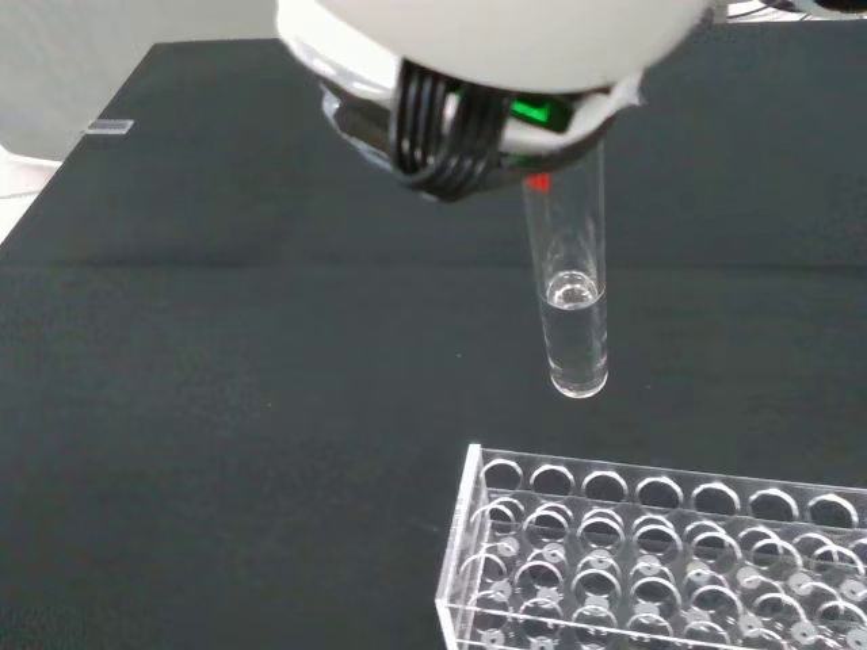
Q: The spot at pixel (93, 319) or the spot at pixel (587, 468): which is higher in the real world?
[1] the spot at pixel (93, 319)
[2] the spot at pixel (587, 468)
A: 2
